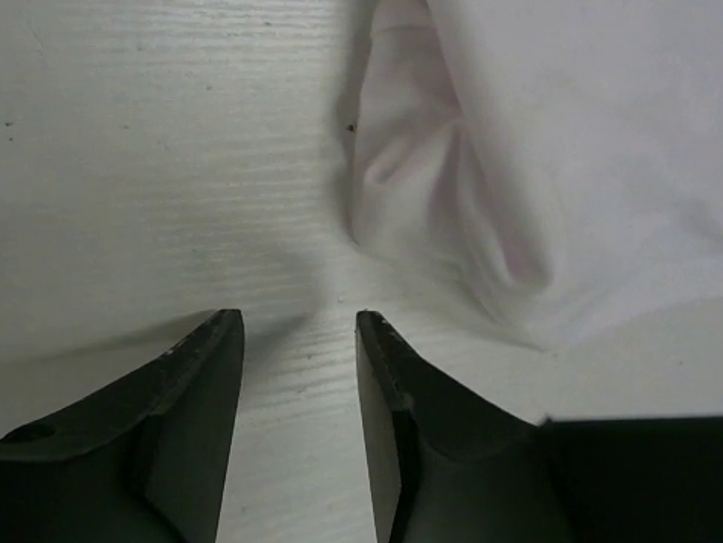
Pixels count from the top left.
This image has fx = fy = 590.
1. Is the spot at pixel (322, 73) less than 99 mm out from the lens? (Y/N)
N
2. depth of the rumpled white lobe near (425, 175)
Measure in mm.
170 mm
3. I'm trying to figure out if the spot at pixel (590, 214) or the spot at pixel (58, 366) is closer to the camera. Which?
The spot at pixel (58, 366)
